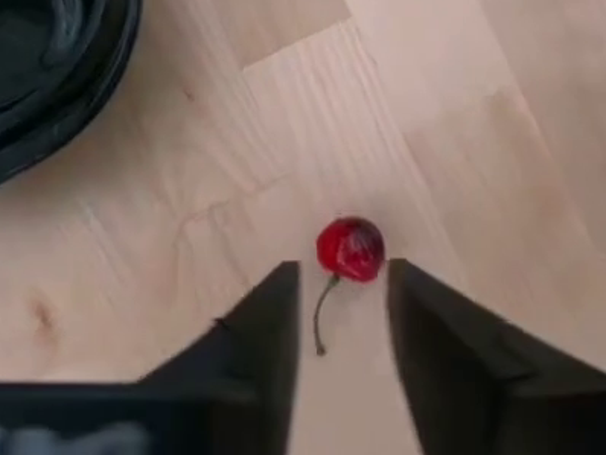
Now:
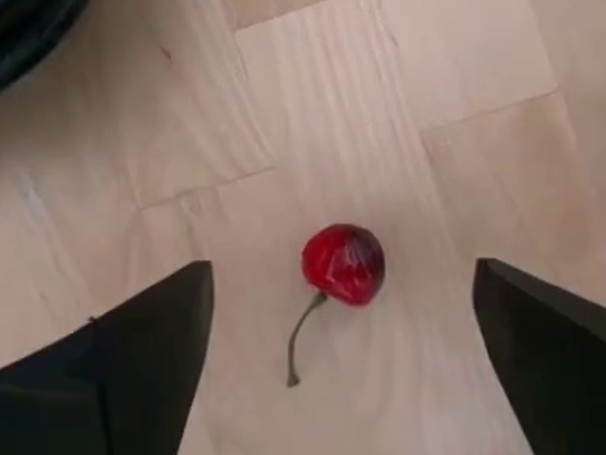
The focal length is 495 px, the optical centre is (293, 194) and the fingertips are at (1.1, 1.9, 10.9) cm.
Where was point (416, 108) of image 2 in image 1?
[398, 114]
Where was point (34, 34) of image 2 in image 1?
[89, 98]
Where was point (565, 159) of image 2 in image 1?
[530, 142]
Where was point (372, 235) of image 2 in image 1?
[371, 223]
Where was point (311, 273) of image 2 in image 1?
[325, 260]
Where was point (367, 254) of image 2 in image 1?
[368, 239]
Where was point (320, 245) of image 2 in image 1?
[330, 237]
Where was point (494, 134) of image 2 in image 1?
[465, 130]
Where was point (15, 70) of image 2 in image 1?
[74, 129]
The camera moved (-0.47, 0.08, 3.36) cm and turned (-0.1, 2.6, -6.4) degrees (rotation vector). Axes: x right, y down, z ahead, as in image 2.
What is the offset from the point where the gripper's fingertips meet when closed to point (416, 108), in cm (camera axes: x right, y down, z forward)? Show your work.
Match in image 1: (398, 114)
Lens distortion: small
With the camera's turn undone = (398, 114) rotated by (0.1, -2.6, 6.4) degrees = (383, 125)
Disparity in x = 383 - 416 = -33 px
Pixels from centre = 383 - 293 = 90 px
Depth = (focal length · move right - pixels from centre · move ahead) / disparity = (495 · (-0.47) - 90 · 3.36) / (-33) = (-232.65 - 302.4) / (-33) = -535.05 / (-33) = 16.2 cm
Right of the camera = (x - centre x) · depth / focal length = (416 - 293) · 16.2 / 495 = 4.0 cm
Down from the camera = (y - centre y) · depth / focal length = (108 - 194) · 16.2 / 495 = -2.8 cm
From the fingertips = (right, down, depth) - fingertips = (4.0, -2.8, 16.2) - (1.1, 1.9, 10.9) = (2.9, -4.7, 5.3) cm
Between the fingers? no
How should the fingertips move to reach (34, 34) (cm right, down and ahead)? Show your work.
Match in image 1: (89, 98)
Lens distortion: small
With the camera's turn undone = (89, 98) rotated by (0.1, -2.6, 6.4) degrees = (75, 71)
Disparity in x = 75 - 34 = 41 px
Pixels from centre = 75 - 293 = -218 px
Depth = (focal length · move right - pixels from centre · move ahead) / disparity = (495 · (-0.47) - (-218) · 3.36) / 41 = (-232.65 - (-732.48)) / 41 = 499.83 / 41 = 12.2 cm
Right of the camera = (x - centre x) · depth / focal length = (34 - 293) · 12.2 / 495 = -6.4 cm
Down from the camera = (y - centre y) · depth / focal length = (34 - 194) · 12.2 / 495 = -3.9 cm
From the fingertips = (right, down, depth) - fingertips = (-6.4, -3.9, 12.2) - (1.1, 1.9, 10.9) = (-7.5, -5.8, 1.3) cm
Between the fingers? no
